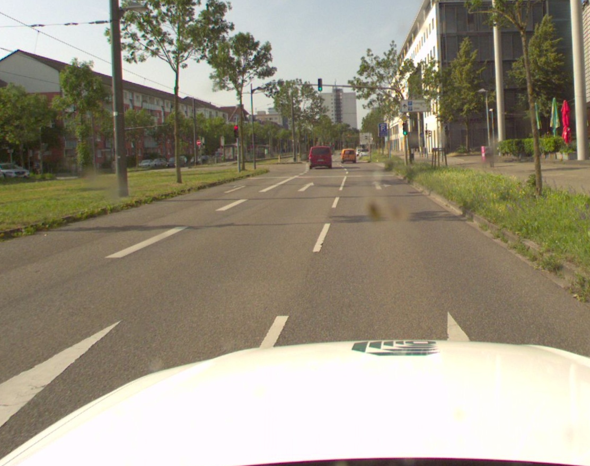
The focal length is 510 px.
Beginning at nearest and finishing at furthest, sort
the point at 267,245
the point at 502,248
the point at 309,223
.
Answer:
1. the point at 502,248
2. the point at 267,245
3. the point at 309,223

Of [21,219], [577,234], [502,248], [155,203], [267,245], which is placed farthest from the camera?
[155,203]

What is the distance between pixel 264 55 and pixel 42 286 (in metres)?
31.8

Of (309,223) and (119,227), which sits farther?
(119,227)

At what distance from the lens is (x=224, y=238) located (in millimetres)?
9758

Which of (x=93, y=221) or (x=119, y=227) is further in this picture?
(x=93, y=221)

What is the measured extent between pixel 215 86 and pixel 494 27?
28.7m

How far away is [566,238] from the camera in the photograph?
6256mm

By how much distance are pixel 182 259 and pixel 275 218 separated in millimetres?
4587

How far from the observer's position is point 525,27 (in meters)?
10.00

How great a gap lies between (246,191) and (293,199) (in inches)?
166

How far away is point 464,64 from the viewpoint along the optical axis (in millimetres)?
53321

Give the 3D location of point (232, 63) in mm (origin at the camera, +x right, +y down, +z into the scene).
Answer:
(-4412, -12187, 37508)

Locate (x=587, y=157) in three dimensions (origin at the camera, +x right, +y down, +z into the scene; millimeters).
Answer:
(16178, -3915, 25902)

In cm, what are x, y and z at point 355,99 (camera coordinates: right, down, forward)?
(444, -945, 3621)

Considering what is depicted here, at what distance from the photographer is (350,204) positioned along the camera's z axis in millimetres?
14760

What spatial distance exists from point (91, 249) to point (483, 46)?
58289 millimetres

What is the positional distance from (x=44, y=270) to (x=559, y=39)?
187 feet

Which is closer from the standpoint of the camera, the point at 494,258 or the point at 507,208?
the point at 494,258

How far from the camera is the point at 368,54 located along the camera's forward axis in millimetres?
35091

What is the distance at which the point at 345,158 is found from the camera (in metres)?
58.9

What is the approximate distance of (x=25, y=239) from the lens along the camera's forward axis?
430 inches

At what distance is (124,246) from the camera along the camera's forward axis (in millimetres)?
9521
